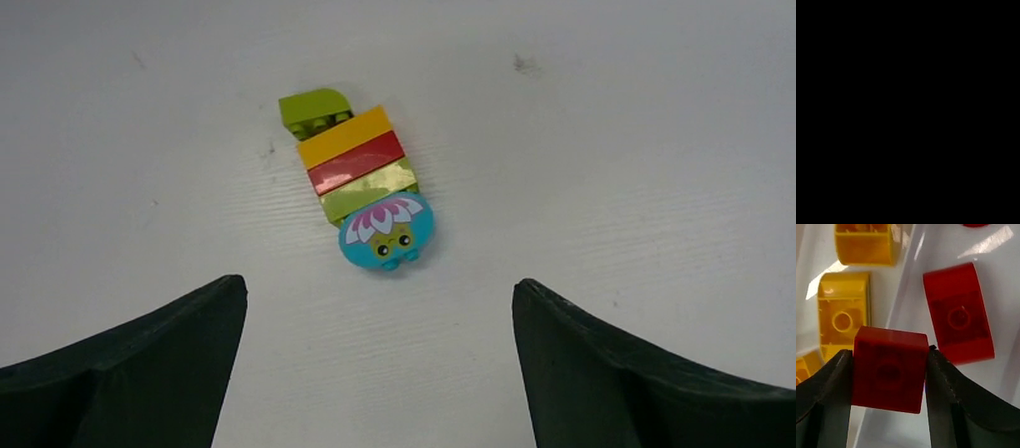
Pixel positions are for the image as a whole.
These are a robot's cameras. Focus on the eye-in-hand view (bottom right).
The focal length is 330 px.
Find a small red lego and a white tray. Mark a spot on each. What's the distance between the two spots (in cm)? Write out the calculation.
Small red lego: at (890, 369), depth ≈ 13.8 cm
White tray: at (803, 236), depth ≈ 22.7 cm
Gap across the image ≈ 9.6 cm
Depth gap = 22.7 − 13.8 = 8.9 cm
Straight-line distance = √(gap across the image² + depth gap²) = √(9.6² + 8.9²) = 13.1 cm
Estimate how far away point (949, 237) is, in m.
0.209
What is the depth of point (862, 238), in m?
0.179
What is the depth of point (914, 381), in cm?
13.9
